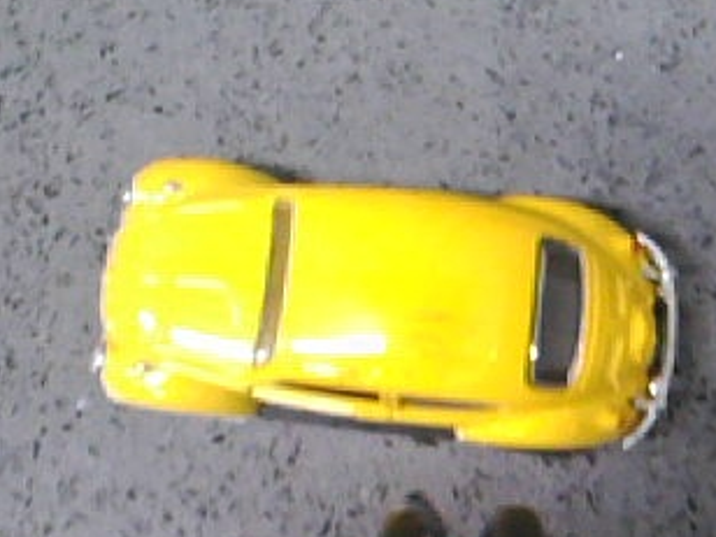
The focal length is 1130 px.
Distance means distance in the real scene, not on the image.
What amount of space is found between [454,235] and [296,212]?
2.9 cm

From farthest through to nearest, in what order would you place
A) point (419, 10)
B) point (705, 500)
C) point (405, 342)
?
point (419, 10) → point (705, 500) → point (405, 342)

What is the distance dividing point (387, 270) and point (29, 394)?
0.279 ft

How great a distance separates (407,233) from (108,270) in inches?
2.40

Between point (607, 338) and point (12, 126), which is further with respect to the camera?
point (12, 126)

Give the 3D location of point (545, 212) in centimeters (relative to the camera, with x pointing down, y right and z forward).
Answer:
(-1.0, 3.4, 20.7)

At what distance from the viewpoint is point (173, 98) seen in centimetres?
24.3

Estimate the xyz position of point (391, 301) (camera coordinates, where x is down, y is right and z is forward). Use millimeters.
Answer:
(6, 6, 193)

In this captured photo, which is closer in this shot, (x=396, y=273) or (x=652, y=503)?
(x=396, y=273)

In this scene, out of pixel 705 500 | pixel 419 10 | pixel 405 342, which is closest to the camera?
pixel 405 342

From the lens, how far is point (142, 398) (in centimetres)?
21.5

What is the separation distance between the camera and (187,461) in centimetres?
23.0

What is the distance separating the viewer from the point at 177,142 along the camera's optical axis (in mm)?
242

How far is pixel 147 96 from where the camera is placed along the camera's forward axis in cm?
24.4

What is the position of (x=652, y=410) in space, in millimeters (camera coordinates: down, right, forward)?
(27, 55, 211)

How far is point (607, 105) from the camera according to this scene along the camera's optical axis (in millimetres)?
233

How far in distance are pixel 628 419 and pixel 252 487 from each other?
75mm

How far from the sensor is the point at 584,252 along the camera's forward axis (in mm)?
203

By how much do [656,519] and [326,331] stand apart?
7.7cm

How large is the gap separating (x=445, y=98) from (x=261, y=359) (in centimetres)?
7.2

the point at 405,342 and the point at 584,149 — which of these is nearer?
the point at 405,342

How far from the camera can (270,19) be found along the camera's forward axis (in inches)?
9.61

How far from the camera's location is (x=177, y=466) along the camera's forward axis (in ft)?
0.753
